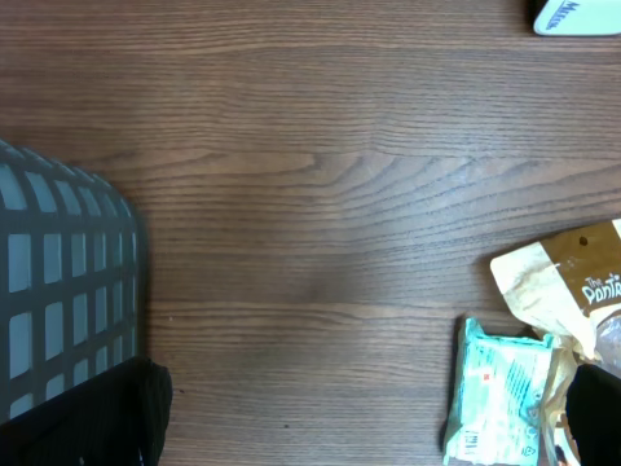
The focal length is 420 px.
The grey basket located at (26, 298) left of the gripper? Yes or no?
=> yes
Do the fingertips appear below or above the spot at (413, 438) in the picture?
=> above
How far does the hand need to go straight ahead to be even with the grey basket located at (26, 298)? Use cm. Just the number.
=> 8.0
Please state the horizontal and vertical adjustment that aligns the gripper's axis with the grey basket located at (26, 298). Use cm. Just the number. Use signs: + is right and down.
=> (-14.8, 3.3)
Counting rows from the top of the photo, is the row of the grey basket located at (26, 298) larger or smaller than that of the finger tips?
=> smaller
